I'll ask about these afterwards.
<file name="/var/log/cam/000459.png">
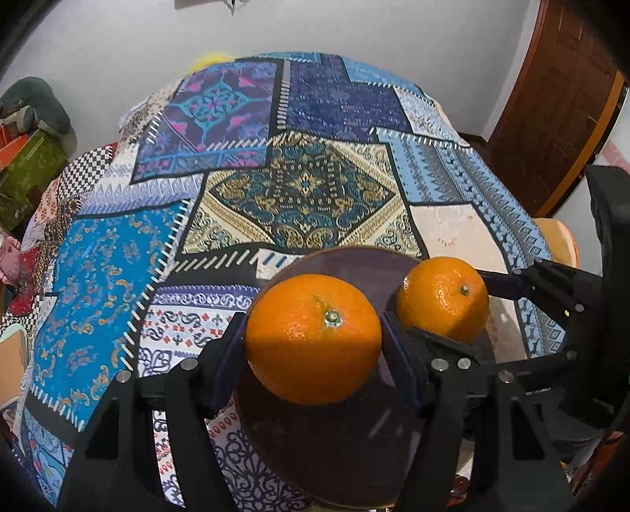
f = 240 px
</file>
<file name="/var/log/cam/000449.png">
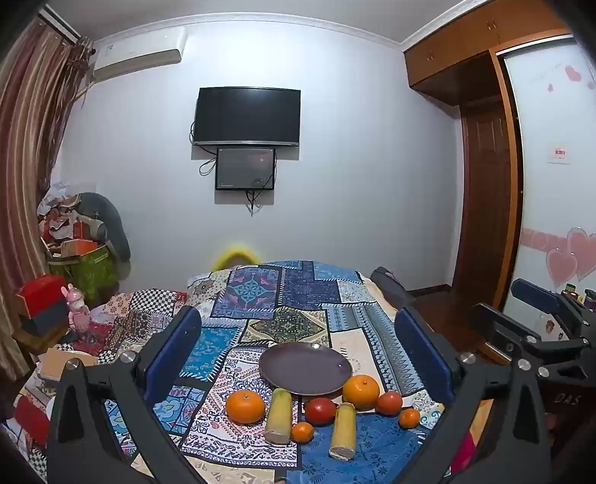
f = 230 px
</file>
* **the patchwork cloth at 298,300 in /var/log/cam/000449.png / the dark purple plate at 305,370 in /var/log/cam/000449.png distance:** 13 inches
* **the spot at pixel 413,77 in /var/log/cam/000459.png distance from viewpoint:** 44 inches
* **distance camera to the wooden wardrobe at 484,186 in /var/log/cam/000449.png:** 64 inches
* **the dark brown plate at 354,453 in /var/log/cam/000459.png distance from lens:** 4 inches
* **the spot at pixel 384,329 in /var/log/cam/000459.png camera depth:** 4 inches
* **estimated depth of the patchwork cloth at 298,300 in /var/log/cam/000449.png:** 30 inches
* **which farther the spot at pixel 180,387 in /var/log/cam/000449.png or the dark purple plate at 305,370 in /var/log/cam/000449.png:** the dark purple plate at 305,370 in /var/log/cam/000449.png
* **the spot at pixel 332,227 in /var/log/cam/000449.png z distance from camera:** 69 inches
